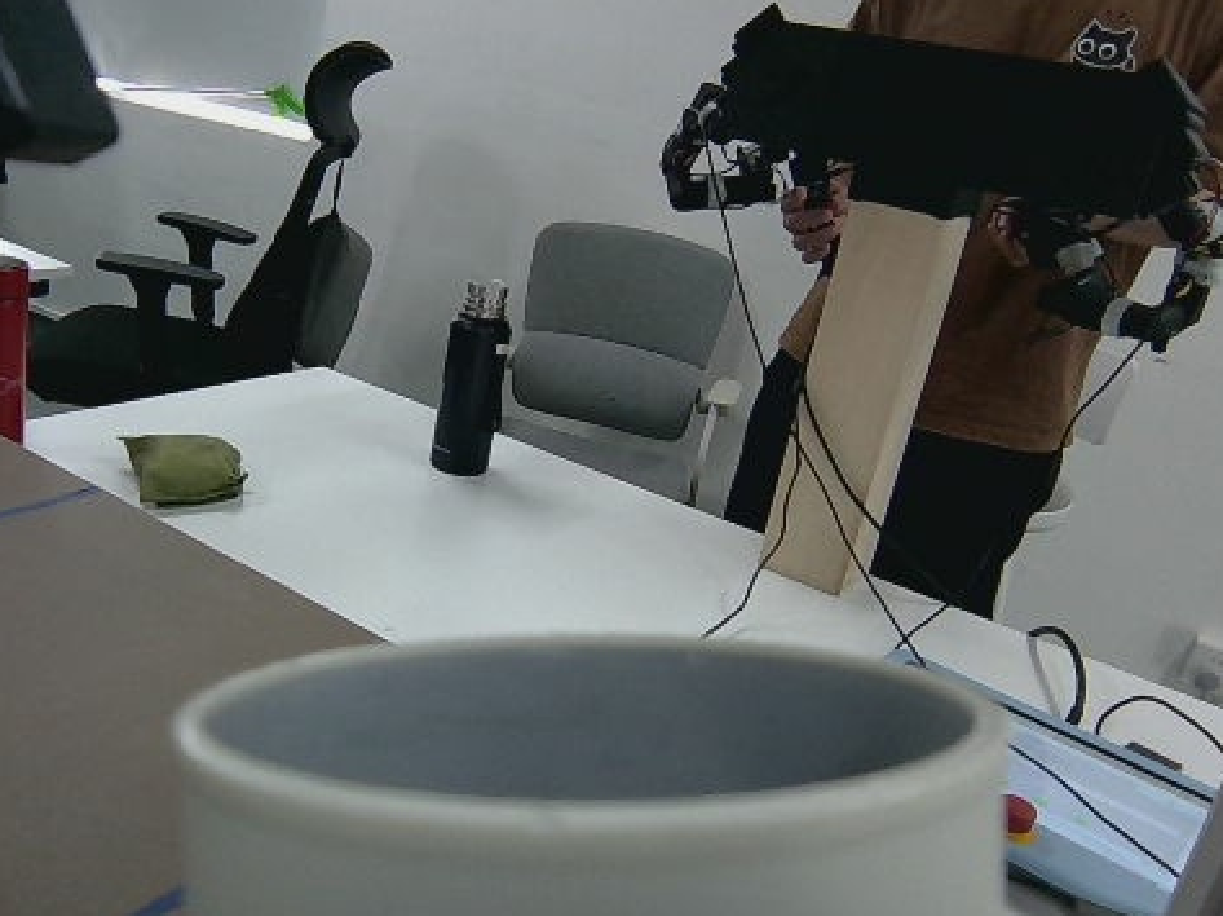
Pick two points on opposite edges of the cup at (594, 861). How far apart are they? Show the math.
Real size ≈ 12.0 cm
Opposite edges: (184, 861), (1001, 861)
Size in the image = 1001 - 184 = 817 px
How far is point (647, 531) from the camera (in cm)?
133.7
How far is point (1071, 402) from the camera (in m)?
1.521
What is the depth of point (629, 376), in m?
2.532
